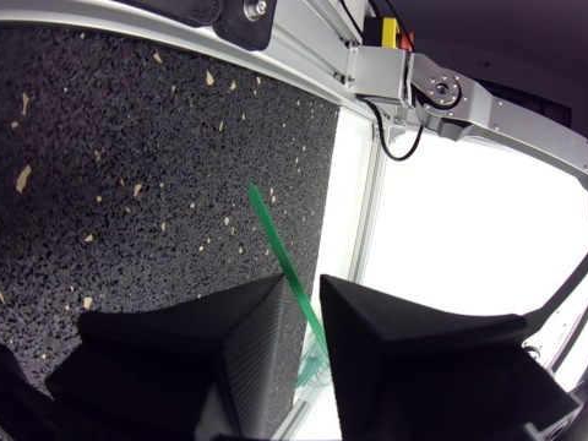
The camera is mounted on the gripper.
distance from camera to point (81, 259) (meters) ... 0.092
distance from camera to point (354, 124) (meters) ... 0.461
distance from camera to point (399, 93) (meters) ... 0.253
distance from camera to point (414, 168) (meters) ... 0.660
distance from camera to point (201, 229) (meters) ... 0.162
distance from camera to point (422, 257) (meters) ... 0.707
point (224, 109) distance to camera (meters) ... 0.152
